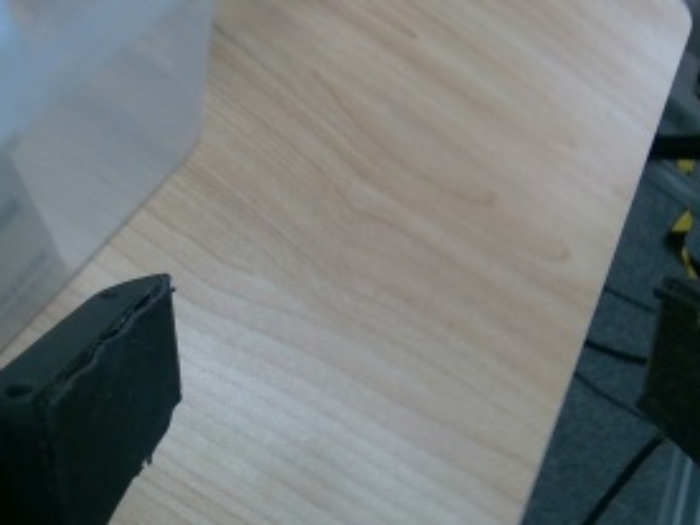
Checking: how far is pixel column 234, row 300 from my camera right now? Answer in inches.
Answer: 7.7in or so.
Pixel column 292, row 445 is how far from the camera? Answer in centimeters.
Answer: Somewhere near 18.2cm.
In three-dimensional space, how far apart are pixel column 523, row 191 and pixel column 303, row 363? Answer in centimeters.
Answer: That's roughly 13.4cm.
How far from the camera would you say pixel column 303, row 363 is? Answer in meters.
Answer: Estimated at 0.193m.
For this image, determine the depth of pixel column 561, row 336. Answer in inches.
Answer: Somewhere near 9.0in.
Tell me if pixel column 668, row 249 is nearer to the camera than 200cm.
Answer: yes
